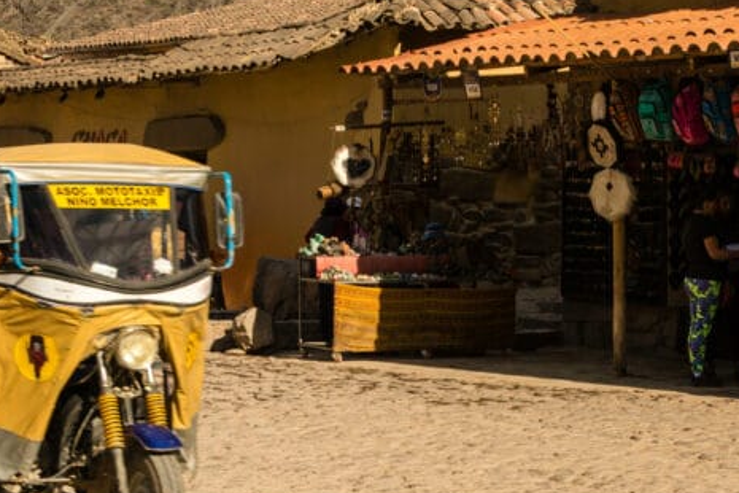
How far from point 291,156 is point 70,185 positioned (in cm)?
1480

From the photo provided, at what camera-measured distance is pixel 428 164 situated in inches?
872

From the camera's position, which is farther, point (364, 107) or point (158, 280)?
point (364, 107)

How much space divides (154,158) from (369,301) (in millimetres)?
9505

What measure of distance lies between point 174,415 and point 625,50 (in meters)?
8.31

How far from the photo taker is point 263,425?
49.4 feet

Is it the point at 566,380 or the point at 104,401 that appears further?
the point at 566,380

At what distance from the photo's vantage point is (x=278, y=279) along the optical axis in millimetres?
20985

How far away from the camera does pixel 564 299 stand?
21.9 metres

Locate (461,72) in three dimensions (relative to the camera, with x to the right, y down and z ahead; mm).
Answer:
(888, -1676, 19612)

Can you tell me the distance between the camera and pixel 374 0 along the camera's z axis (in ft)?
76.1

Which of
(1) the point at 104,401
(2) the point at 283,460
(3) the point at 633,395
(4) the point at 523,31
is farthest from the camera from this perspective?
(4) the point at 523,31

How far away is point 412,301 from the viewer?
1979 centimetres

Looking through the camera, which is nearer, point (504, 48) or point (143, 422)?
point (143, 422)

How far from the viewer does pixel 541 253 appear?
2226cm

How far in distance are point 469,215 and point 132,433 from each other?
44.2 ft

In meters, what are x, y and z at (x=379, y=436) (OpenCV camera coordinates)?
(0.07, 1.35, 14.37)

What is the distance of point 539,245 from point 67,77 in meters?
8.04

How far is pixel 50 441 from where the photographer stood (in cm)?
988

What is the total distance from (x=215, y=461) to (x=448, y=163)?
9816 millimetres

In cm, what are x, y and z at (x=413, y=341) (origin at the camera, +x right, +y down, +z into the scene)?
(43, 92, 1983)

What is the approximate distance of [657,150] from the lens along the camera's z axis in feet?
66.3

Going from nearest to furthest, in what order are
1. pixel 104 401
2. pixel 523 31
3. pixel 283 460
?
pixel 104 401
pixel 283 460
pixel 523 31
